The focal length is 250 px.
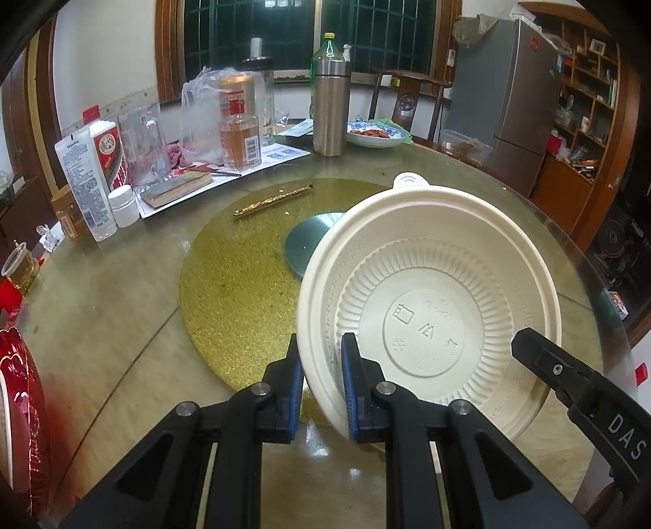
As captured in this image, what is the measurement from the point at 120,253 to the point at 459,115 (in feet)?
5.905

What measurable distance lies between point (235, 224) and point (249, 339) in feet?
0.490

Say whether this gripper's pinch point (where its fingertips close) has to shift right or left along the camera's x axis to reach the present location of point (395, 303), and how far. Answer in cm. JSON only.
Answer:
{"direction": "right", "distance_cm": 4.4}

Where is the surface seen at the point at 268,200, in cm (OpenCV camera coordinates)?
(-6.7, -9.3, 29.5)

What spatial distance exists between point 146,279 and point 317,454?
9.79 inches

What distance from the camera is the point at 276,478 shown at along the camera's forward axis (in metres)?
0.123

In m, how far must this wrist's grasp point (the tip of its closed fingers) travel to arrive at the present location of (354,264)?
0.046

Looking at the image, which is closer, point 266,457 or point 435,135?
point 266,457

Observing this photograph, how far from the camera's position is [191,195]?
312 mm

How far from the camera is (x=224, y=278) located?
0.215m

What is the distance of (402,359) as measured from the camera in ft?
0.441

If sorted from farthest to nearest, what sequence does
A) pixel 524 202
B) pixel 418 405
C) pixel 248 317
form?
1. pixel 524 202
2. pixel 248 317
3. pixel 418 405

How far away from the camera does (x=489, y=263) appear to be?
134 mm

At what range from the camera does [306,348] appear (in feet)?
0.316

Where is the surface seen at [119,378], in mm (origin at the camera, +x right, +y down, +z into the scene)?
(-181, 92, 154)

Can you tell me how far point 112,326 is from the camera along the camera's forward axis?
188 millimetres

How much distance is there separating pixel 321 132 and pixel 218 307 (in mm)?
366

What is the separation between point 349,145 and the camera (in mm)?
527

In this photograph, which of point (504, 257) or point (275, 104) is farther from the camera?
point (275, 104)

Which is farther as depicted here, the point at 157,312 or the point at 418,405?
the point at 157,312

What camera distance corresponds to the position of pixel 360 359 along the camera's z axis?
0.317ft

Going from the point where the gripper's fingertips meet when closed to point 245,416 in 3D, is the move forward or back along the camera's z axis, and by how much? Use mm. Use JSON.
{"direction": "back", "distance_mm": 66}

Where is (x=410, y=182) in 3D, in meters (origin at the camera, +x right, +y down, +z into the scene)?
(0.051, -0.054, 0.131)

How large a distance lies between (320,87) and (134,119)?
315 mm

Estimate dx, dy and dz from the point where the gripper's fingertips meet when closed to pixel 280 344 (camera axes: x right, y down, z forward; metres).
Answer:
(-0.030, 0.015, 0.044)

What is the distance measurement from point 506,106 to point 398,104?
0.618m

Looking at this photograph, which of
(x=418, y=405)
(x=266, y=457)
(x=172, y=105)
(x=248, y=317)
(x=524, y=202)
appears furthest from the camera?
(x=172, y=105)
